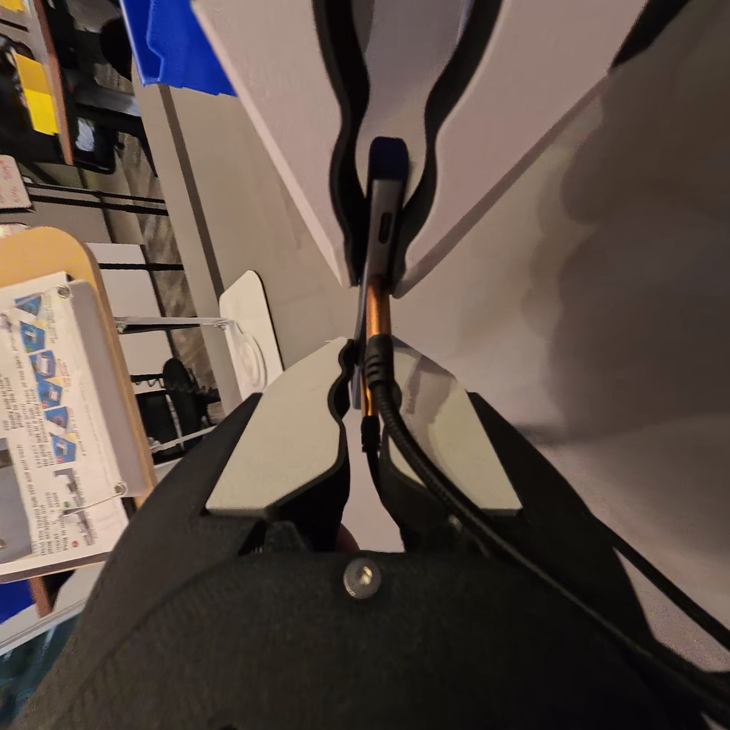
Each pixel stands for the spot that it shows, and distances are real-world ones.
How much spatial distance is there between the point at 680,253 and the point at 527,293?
0.055 metres

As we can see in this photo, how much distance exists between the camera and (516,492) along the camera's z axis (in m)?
0.066

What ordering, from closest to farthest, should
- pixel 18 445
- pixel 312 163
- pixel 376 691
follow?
pixel 376 691 → pixel 312 163 → pixel 18 445

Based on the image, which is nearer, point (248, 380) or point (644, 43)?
point (644, 43)

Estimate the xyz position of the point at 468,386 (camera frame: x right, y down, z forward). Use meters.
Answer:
(0.065, 0.014, 0.193)

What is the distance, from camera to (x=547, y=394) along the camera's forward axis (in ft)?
0.524

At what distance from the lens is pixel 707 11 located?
0.099 m

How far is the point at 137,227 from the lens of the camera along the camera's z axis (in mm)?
4284

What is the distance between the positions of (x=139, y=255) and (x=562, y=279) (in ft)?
17.185

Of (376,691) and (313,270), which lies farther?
(313,270)

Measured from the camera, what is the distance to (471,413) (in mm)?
86

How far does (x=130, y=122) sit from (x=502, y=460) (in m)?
2.785

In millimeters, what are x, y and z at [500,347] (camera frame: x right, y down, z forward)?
(77, -10, 173)

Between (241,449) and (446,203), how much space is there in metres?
0.073

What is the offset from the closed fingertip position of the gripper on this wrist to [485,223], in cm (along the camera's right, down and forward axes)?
(6.5, -6.5, 2.2)

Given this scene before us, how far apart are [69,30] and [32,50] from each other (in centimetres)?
74.2

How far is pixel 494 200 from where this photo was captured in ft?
0.215

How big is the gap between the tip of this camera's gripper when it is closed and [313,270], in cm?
17.4

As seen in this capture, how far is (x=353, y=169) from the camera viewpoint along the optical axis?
0.074m

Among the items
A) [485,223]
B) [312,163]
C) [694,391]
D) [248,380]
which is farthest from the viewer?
[248,380]

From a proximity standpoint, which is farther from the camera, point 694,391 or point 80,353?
point 80,353

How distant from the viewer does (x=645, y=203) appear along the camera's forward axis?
0.390 feet

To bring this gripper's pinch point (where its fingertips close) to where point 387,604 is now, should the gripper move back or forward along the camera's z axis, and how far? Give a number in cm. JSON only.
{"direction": "back", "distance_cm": 9.7}

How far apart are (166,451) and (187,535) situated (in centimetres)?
225.5

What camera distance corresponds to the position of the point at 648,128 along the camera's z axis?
114mm

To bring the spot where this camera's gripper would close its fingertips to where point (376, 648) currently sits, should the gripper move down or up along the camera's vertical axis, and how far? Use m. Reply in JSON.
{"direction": "down", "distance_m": 0.049}

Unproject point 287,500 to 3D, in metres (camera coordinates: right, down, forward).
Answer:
(-0.016, 0.028, 0.064)
